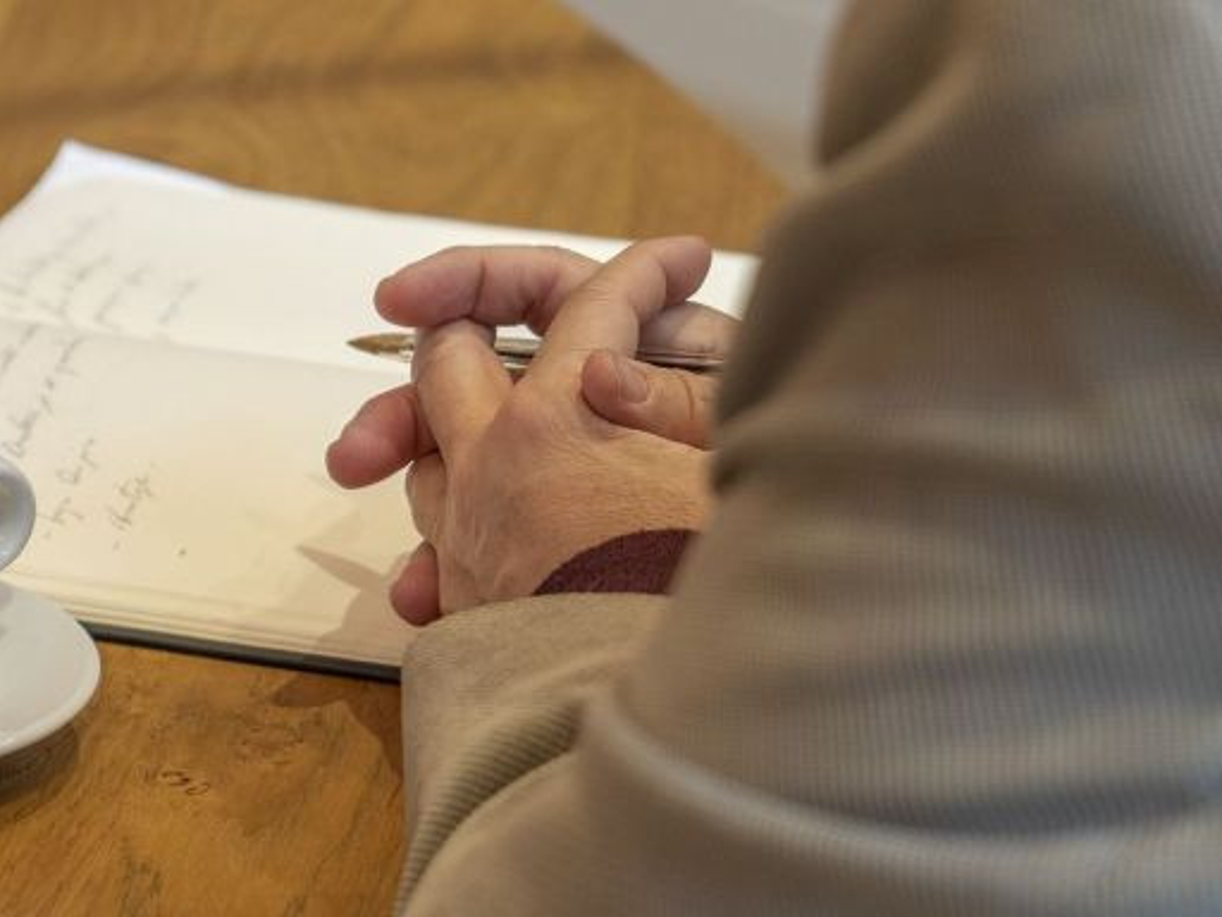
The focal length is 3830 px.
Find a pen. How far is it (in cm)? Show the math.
Pixel: (531, 347)
Edges: (349, 342), (721, 361)
Span in pixels = √((721 − 349)² + (361 − 342)²) = 372 px
True span ≈ 10.1 cm
Depth = focal length × true span / span in pixels = 3830 × 10.1 / 372 = 104.0 cm
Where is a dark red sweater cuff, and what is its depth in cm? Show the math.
Pixel: (624, 564)
Edges: (533, 591), (695, 533)
Span in pixels = √((695 − 533)² + (591 − 533)²) = 172 px
True span ≈ 4.0 cm
Depth = focal length × true span / span in pixels = 3830 × 4.0 / 172 = 89.1 cm
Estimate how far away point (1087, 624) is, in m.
0.670
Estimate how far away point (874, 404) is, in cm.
66.8
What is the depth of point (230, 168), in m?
1.332
